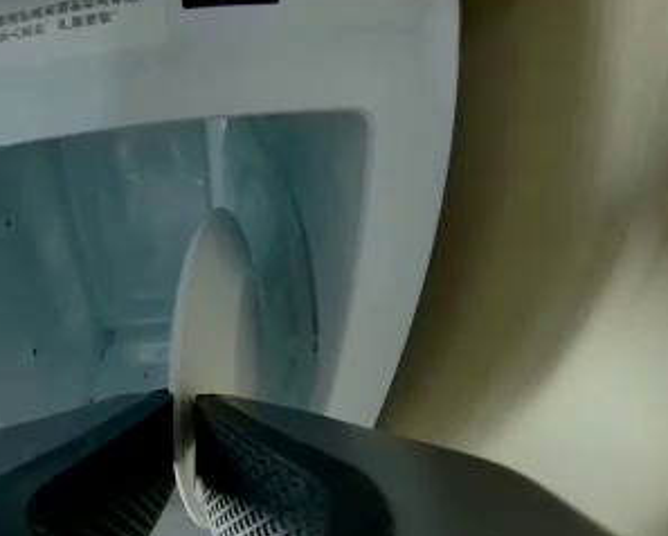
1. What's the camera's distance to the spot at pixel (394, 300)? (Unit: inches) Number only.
5.6
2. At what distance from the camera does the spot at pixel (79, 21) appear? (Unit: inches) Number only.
2.0
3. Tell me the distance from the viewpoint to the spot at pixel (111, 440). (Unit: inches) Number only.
2.6
